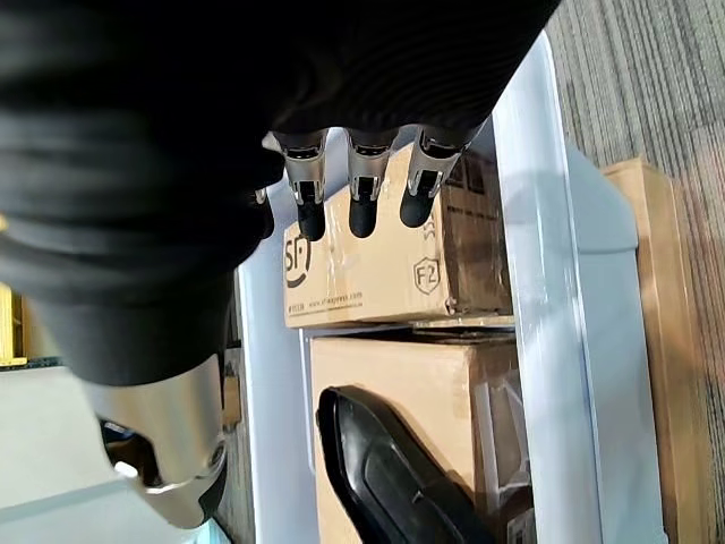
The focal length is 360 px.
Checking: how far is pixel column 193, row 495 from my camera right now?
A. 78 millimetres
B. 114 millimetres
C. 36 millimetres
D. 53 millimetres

A

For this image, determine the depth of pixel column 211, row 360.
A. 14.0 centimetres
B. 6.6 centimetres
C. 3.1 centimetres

B

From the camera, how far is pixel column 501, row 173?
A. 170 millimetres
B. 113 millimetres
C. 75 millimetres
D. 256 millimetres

A

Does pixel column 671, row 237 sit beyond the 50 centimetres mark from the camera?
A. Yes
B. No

B

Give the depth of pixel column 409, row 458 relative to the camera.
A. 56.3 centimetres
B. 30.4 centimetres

B

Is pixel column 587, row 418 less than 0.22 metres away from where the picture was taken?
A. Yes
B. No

A

